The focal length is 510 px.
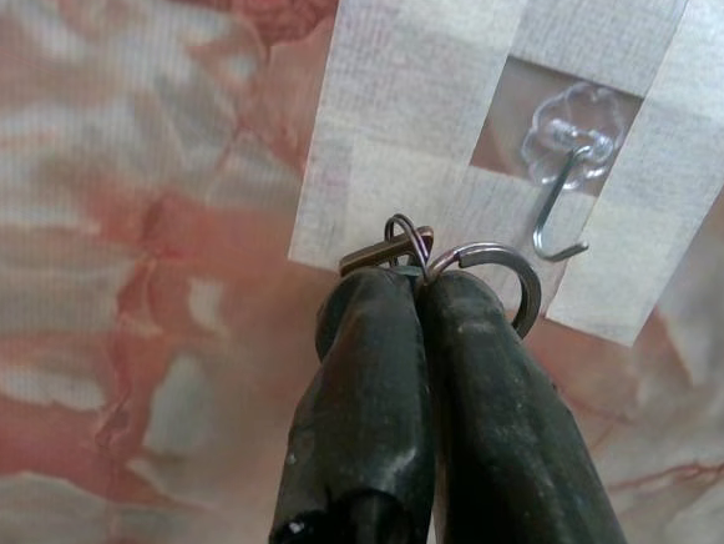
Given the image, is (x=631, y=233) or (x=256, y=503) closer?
(x=631, y=233)

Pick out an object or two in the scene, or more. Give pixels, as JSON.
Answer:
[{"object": "small wire hook", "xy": [540, 228]}, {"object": "key ring", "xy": [505, 273]}]

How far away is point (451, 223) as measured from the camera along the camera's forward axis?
12.3 cm

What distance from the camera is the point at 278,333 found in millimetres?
136

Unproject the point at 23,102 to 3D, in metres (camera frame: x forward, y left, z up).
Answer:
(0.102, 0.069, 0.034)

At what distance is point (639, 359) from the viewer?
6.04 inches

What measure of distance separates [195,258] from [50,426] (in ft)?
0.23

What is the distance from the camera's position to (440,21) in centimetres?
10.2

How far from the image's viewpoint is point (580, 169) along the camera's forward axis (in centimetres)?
11.9

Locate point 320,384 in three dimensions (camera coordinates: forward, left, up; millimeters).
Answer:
(66, 5, -15)

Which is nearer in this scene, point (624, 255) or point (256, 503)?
point (624, 255)

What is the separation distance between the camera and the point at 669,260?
135 mm

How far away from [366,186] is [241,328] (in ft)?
0.17

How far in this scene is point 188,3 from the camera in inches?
3.83

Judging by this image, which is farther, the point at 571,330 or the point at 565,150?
the point at 571,330

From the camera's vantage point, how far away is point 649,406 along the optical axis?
0.17 metres

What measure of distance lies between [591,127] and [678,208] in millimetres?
36

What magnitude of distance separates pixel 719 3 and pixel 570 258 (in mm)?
64
